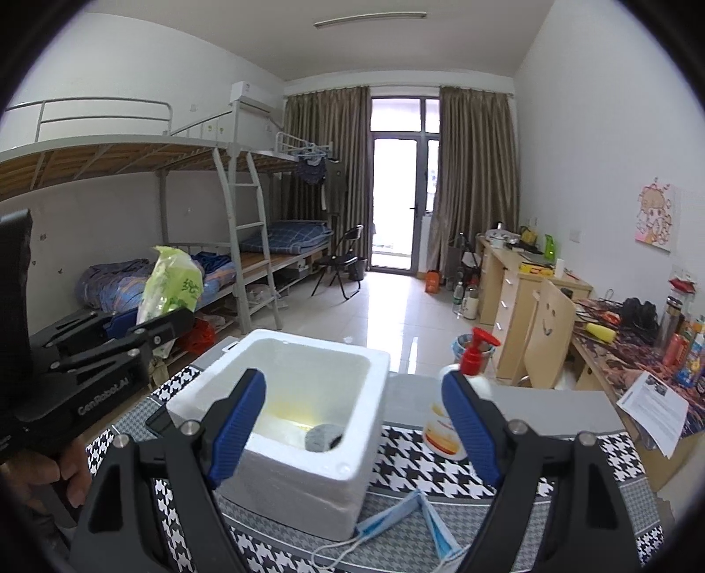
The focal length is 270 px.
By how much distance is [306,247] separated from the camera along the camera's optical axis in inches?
122.47

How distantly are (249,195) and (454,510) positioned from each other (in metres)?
3.718

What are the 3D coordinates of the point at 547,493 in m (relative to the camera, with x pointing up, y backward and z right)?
(-0.267, -0.226, 0.268)

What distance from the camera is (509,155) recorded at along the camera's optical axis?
8.796 feet

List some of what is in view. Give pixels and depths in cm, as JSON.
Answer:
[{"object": "sock", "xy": [324, 437], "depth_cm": 29.9}, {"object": "foam box", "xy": [353, 476], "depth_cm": 15.2}]

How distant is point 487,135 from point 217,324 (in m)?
3.719

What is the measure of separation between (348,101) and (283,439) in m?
4.041

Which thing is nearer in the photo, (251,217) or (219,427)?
(219,427)

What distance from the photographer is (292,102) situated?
3.253 m

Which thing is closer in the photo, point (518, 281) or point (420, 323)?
point (518, 281)

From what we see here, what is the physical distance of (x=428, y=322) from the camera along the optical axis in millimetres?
2426

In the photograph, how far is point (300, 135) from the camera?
341.9 cm

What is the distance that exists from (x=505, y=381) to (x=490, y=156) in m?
2.792

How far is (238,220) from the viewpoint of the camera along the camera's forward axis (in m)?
3.104

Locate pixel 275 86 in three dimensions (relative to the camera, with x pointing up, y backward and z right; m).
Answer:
(3.209, -2.991, -1.162)

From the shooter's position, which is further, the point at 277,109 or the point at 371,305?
the point at 277,109

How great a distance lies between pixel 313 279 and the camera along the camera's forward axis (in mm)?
3488

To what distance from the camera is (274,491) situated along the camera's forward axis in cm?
18.2
